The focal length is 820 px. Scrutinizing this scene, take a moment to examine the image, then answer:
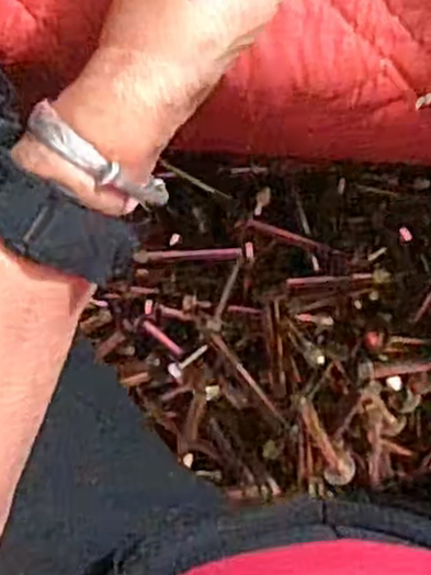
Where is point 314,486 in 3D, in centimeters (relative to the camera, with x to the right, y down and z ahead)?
(7.5, 14.7, 66.0)

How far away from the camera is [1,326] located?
26.7cm

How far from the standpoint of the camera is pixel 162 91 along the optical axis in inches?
10.29

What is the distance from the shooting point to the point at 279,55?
34.9 centimetres

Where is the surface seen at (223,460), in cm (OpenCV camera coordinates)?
(0.6, 13.1, 67.1)

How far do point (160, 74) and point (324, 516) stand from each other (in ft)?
1.643

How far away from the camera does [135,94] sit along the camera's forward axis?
0.845ft

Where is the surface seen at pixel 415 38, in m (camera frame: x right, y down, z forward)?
(0.088, -0.109, 0.353)

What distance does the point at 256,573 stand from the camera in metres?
0.367

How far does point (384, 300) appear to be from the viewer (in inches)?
24.51

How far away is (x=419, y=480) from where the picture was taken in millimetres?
708

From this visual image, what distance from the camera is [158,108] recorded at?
0.862ft

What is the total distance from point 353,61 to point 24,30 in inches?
5.66

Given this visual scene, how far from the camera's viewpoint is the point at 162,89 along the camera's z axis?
0.261m
